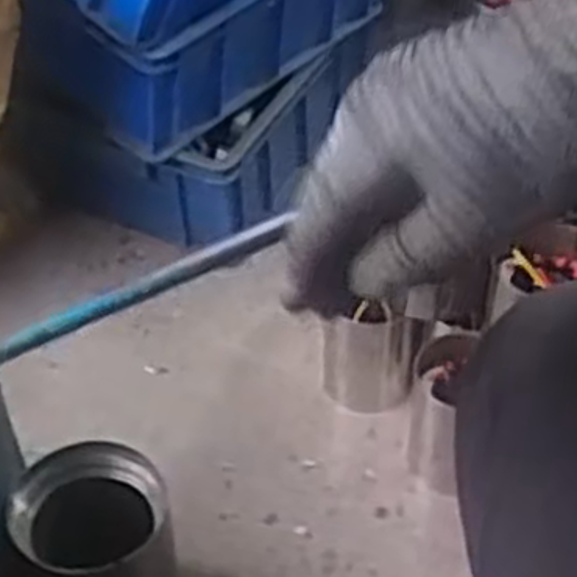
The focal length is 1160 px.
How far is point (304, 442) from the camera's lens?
115.8 centimetres

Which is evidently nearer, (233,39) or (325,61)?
(233,39)

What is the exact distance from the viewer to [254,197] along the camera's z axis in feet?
4.416

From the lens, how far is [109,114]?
123.5 cm

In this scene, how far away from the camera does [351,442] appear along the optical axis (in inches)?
45.31

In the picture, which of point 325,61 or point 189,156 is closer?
point 189,156

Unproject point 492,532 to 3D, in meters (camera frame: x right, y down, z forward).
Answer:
(0.101, 0.121, 0.567)

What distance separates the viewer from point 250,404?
1.195 m

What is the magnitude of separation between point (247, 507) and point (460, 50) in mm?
748

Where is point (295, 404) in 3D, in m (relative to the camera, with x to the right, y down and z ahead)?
(0.007, 0.119, 1.186)

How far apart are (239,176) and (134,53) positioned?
0.217 m

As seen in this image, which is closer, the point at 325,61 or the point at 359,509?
the point at 359,509

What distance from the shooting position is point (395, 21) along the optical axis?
5.414ft

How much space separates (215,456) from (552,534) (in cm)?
62.5

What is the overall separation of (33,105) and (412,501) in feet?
1.952

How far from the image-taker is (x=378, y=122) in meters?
0.416

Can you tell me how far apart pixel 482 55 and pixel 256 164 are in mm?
914

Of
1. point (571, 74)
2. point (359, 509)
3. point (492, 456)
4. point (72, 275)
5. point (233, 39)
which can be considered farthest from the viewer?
point (72, 275)

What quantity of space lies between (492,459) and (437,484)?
21.79 inches

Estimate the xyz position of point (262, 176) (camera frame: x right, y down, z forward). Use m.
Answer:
(-0.029, -0.128, 1.347)

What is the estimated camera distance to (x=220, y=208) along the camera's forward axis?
1316 mm

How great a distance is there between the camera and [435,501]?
1084 millimetres

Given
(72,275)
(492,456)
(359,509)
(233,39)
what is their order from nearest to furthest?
(492,456), (359,509), (233,39), (72,275)
